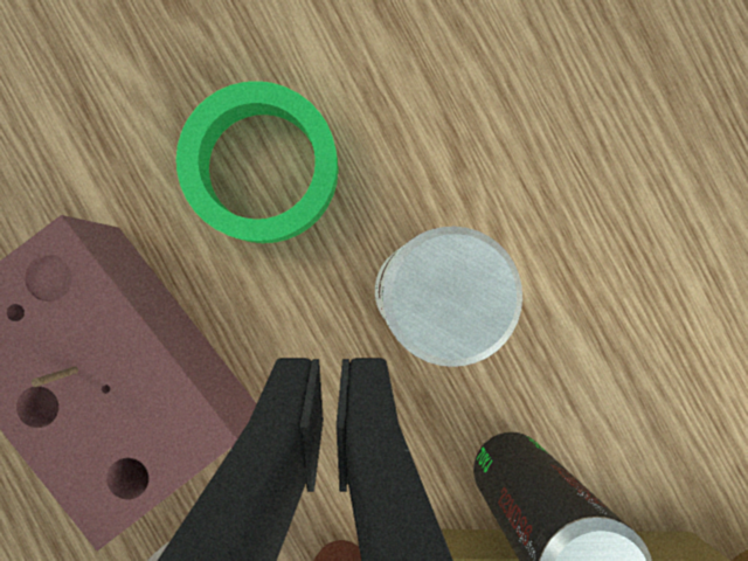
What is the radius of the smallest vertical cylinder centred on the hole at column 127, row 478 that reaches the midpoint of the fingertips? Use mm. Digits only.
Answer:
151
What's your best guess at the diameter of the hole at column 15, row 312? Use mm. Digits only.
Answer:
10
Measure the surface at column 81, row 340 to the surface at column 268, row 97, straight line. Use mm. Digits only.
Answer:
186
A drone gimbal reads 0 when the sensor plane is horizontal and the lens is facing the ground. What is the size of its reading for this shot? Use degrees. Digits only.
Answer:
2
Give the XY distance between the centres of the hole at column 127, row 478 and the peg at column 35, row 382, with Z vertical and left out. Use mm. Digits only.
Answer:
68
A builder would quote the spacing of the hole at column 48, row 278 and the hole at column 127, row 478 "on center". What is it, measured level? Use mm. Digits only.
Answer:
121
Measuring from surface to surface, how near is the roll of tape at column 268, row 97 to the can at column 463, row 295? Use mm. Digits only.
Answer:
55
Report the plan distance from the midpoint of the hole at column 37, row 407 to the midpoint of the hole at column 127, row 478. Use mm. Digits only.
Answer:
64
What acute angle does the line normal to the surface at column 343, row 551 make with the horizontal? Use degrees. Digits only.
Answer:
8
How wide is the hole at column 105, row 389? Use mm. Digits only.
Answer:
5
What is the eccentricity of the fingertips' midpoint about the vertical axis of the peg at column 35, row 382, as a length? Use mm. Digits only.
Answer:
155
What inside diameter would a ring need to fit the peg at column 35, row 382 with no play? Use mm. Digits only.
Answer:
4
